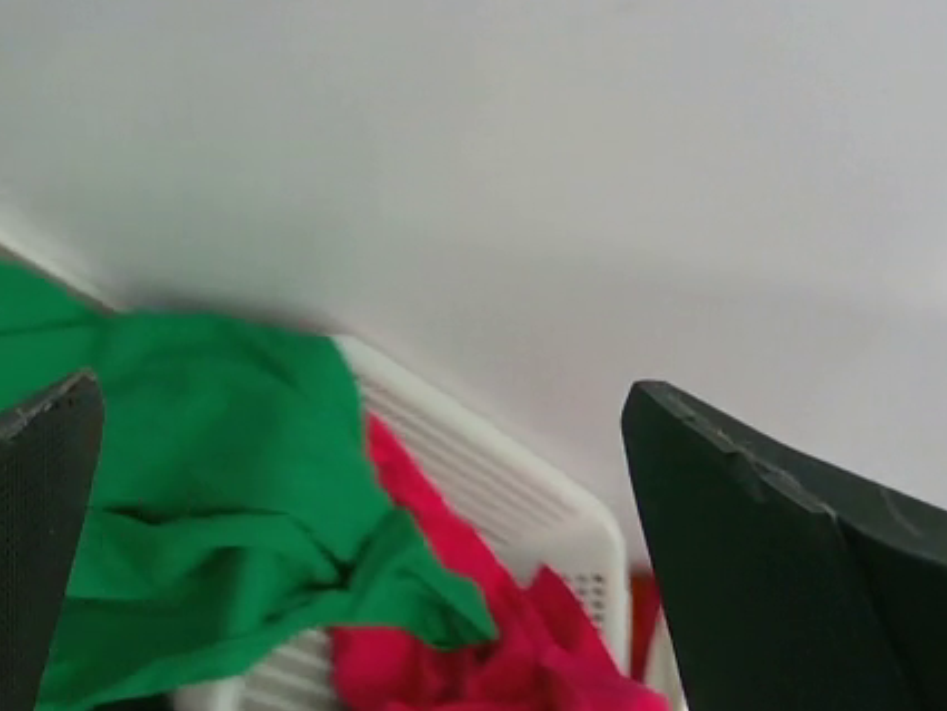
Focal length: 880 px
lateral move to align with the green t-shirt near 188,462 ... 4.2 inches left.
jaw tips to the green t-shirt near 188,462 forward along the approach axis ... 6.1 inches.
